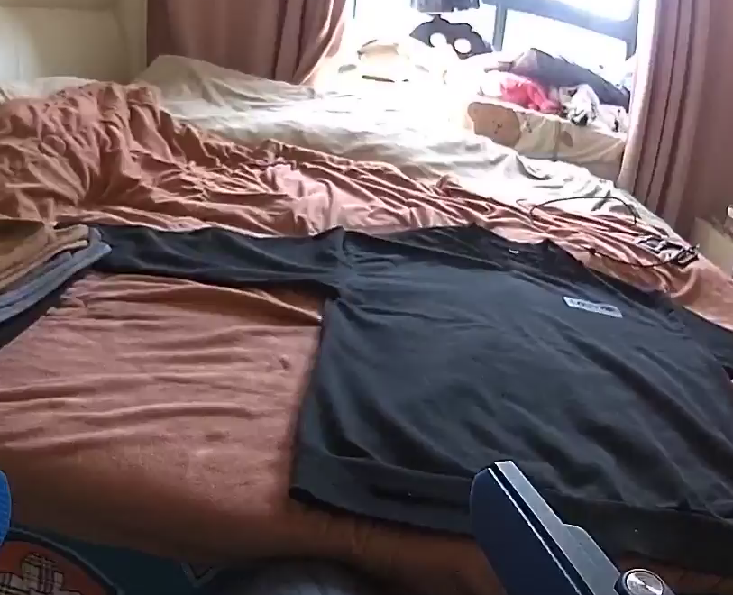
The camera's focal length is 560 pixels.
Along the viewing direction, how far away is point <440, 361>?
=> 569 millimeters
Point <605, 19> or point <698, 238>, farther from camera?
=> point <605, 19>
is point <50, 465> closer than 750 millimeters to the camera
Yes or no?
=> yes
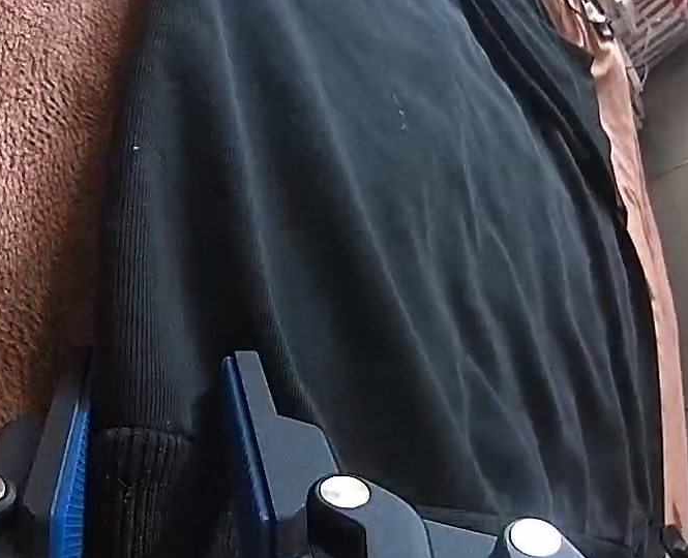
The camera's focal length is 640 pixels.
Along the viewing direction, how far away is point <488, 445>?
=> 223 millimeters
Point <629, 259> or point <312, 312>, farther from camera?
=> point <629, 259>
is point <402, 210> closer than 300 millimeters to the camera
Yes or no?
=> yes
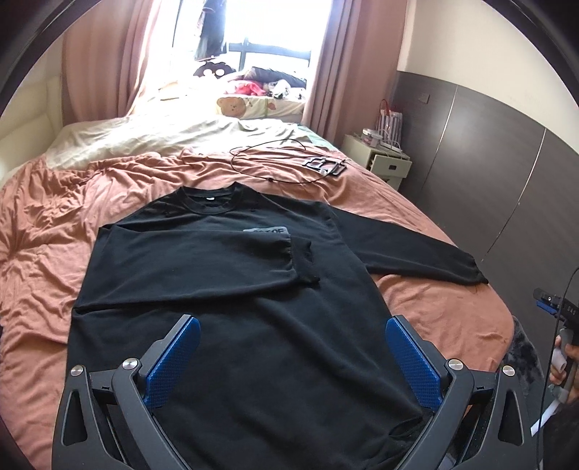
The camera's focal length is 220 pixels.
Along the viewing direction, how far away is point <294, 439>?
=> 198 millimeters
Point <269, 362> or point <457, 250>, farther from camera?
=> point <457, 250>
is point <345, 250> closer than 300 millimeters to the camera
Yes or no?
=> no
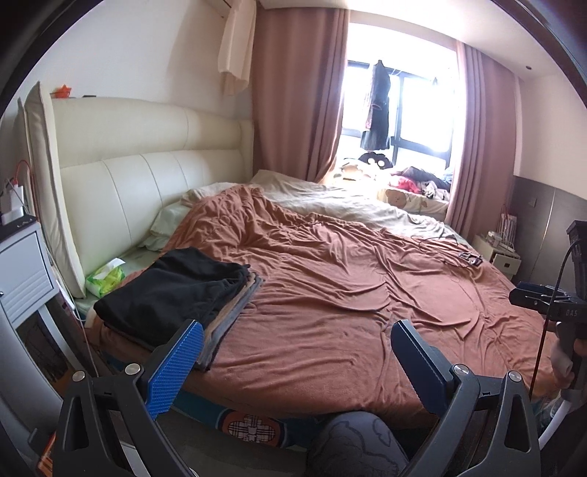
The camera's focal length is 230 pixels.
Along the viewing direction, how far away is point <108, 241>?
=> 592 millimeters
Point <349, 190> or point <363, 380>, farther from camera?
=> point <349, 190>
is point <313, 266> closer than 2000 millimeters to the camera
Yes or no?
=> yes
